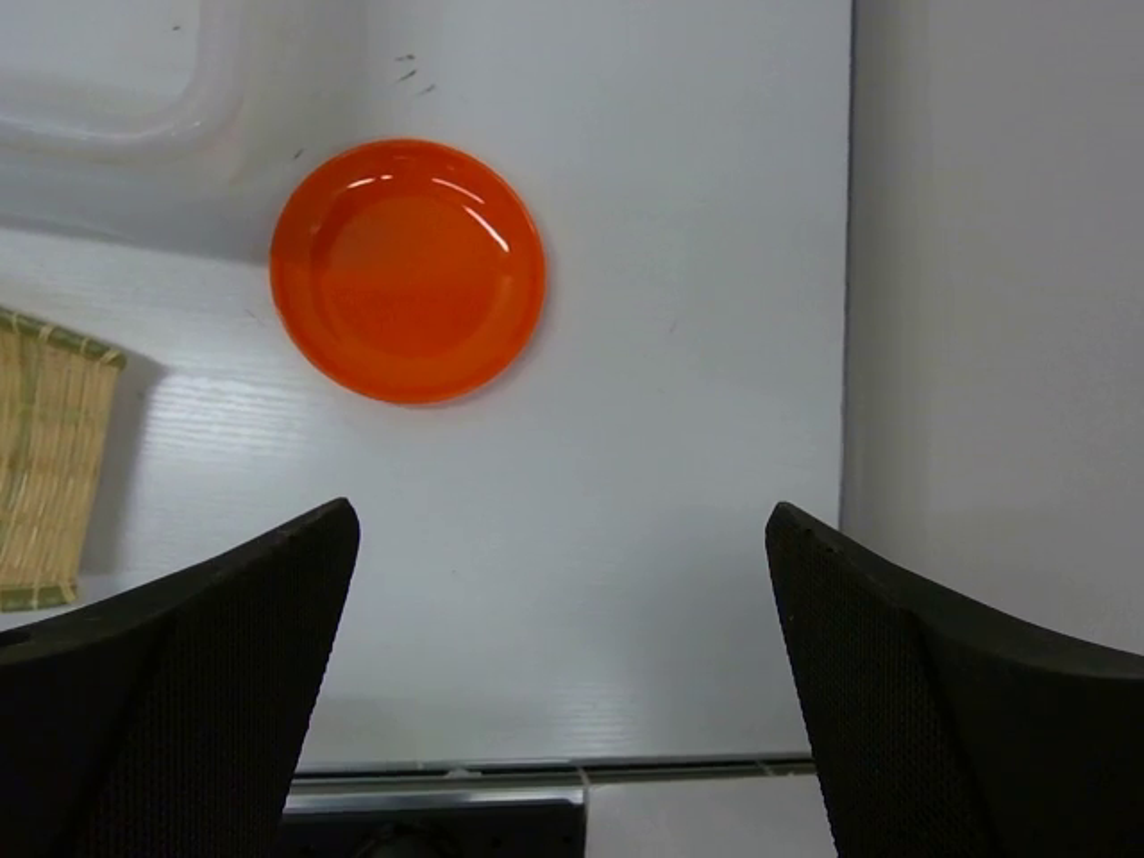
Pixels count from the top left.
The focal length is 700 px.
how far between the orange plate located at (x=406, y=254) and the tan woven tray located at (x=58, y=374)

18.3 centimeters

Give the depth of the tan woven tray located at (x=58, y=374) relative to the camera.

34.2 centimeters

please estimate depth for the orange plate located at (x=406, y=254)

40.3 centimeters

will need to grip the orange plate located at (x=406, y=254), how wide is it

15.0 centimeters

